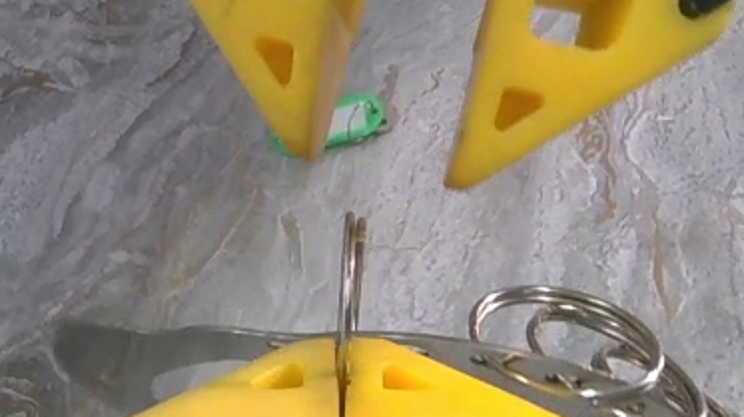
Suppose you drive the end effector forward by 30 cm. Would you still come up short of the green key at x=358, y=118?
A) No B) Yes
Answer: A
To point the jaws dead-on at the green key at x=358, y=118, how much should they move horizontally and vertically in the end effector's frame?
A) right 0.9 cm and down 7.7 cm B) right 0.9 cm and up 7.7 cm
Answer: A
